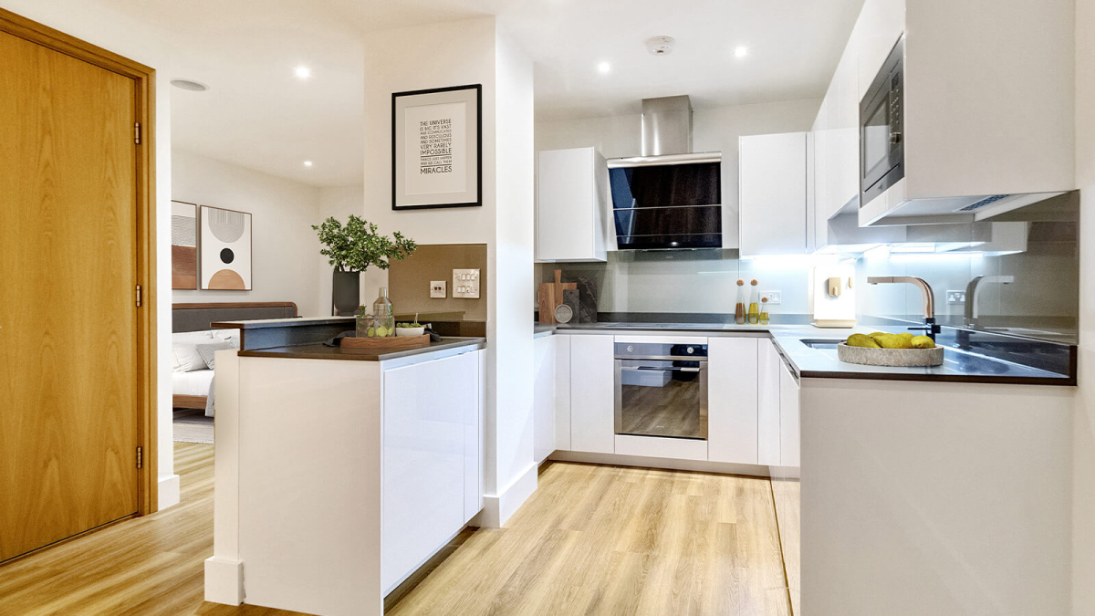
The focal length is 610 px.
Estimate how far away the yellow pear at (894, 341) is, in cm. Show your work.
Opposite edges: (869, 335), (913, 336)
Real size ≈ 12.6 cm
Apparent size = √((913 - 869)² + (336 - 335)²) = 44 px
Depth = focal length × real size / apparent size = 610 × 12.6 / 44 = 174.7 cm
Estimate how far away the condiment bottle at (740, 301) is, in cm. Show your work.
Opposite edges: (741, 279), (739, 324)
Real size ≈ 30.0 cm
Apparent size = √((741 - 739)² + (324 - 279)²) = 45 px
Depth = focal length × real size / apparent size = 610 × 30.0 / 45 = 406.7 cm
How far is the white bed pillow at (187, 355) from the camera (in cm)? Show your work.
Opposite edges: (172, 365), (205, 365)
Real size ≈ 27.5 cm
Apparent size = 205 - 172 = 33 px
Depth = focal length × real size / apparent size = 610 × 27.5 / 33 = 508.3 cm
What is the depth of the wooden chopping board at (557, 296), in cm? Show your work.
Opposite edges: (555, 269), (555, 322)
Real size ≈ 37.4 cm
Apparent size = 322 - 269 = 53 px
Depth = focal length × real size / apparent size = 610 × 37.4 / 53 = 430.5 cm
